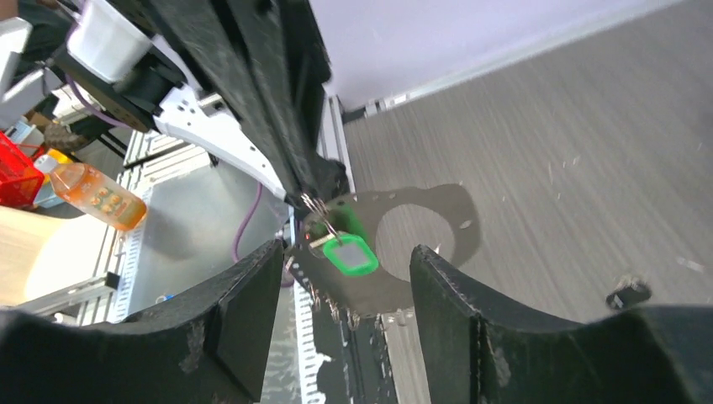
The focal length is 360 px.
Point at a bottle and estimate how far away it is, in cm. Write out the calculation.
Location: (90, 191)
Opposite edges: (78, 208), (100, 172)
Apparent size = sqrt((100 - 78)**2 + (208 - 172)**2) = 42 px
Physical size ~ 7.7 cm
Distance from the camera = focal length * physical size / apparent size = 360 * 7.7 / 42 = 66.0 cm
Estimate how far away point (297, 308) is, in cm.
55.5
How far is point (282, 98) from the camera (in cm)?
15.2
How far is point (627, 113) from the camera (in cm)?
54.2
